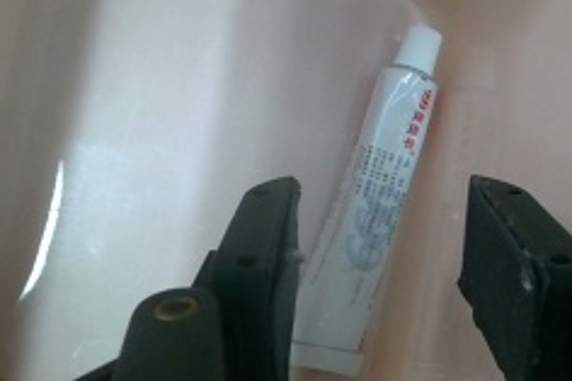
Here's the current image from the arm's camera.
| estimated width of the white tube | 0.023 m |
| depth reading for the ribbed white cap | 0.189 m |
| the white tube actual length | 0.130 m |
| dist the white tube located at x=345, y=265 to the ribbed white cap located at x=420, y=47 | 0.083 m |
